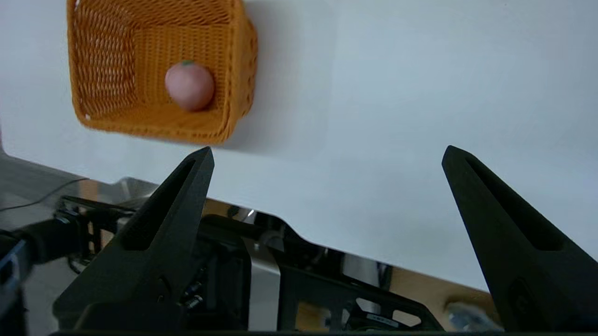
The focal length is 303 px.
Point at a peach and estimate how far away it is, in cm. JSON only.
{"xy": [190, 86], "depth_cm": 42.1}
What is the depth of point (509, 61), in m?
0.319
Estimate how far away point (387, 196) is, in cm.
38.1
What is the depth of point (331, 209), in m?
0.412
